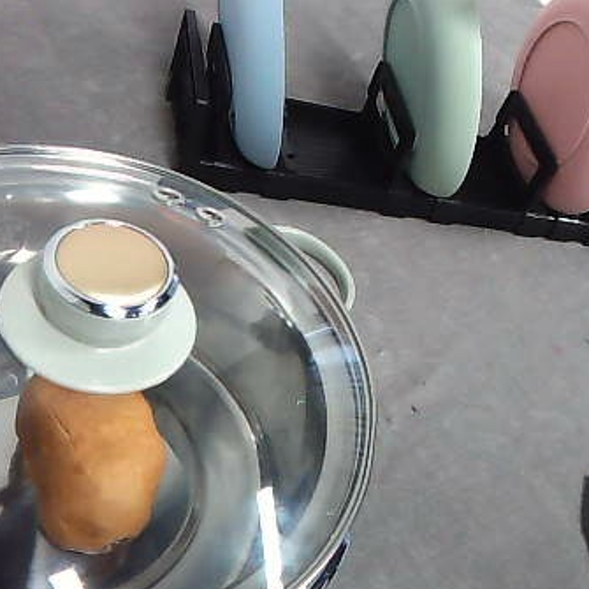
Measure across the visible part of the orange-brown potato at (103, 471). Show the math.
Physical span ≈ 6.1 cm
Edge pixels: (21, 458), (160, 480)
Span in pixels = √((160 - 21)² + (480 - 458)²) = 141 px
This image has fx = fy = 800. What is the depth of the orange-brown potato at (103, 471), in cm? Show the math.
Distance from the camera = focal length × physical span / span in pixels = 800 × 6.1 / 141 = 34.6 cm
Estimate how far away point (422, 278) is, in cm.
64.9
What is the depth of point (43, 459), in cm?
34.1
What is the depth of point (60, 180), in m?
0.386
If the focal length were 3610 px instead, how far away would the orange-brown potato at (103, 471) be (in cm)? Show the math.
Distance from the camera = focal length × physical span / span in pixels = 3610 × 6.1 / 141 = 156.2 cm
